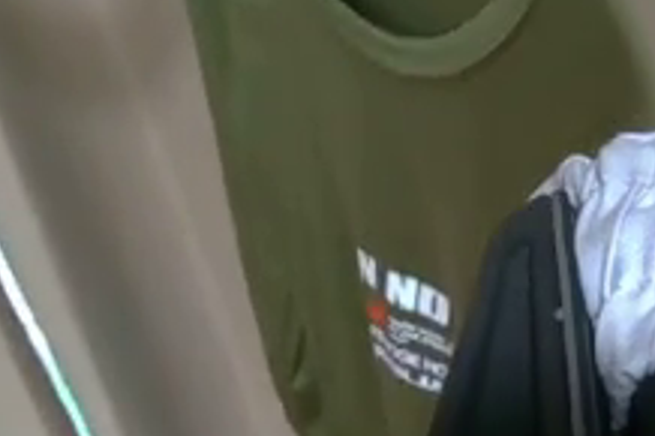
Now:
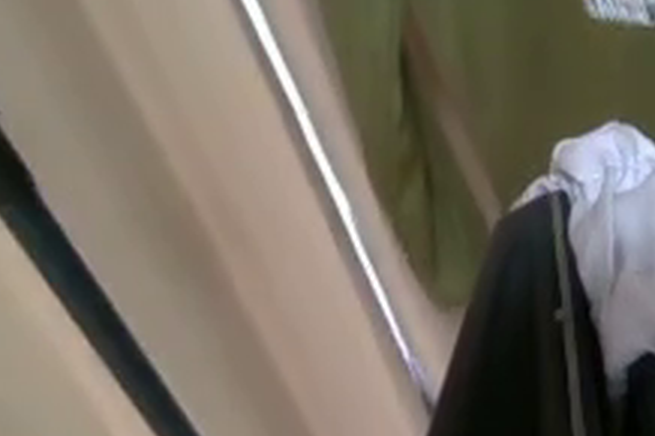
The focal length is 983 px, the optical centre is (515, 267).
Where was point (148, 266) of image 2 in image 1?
out of view
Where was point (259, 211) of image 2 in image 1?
out of view
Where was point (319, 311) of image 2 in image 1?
out of view
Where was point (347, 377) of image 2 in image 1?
out of view
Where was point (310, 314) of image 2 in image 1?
out of view
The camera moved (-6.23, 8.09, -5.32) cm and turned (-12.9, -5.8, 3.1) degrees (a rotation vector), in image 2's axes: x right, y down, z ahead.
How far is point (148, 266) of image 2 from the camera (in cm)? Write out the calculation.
Match in image 1: out of view, so can't triangulate
Depth by eye ≈ 77.8 cm
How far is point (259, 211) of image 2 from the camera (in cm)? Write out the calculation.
Match in image 1: out of view, so can't triangulate
Depth by eye ≈ 76.8 cm
